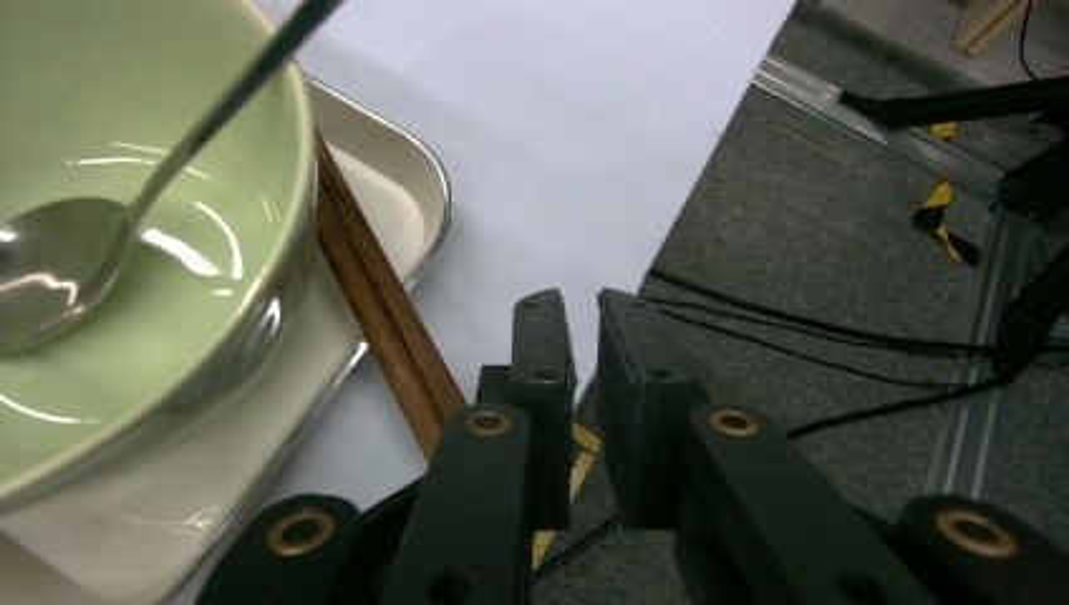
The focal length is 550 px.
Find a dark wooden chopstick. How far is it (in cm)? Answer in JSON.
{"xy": [402, 346], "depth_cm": 14.2}
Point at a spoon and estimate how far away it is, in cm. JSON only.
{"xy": [64, 240], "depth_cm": 13.0}
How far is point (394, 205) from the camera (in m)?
0.17
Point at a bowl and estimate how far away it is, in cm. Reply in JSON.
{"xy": [117, 66], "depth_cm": 12.9}
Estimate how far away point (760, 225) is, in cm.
94.3
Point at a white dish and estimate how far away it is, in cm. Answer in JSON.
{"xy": [104, 545], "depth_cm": 12.6}
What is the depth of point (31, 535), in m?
0.12
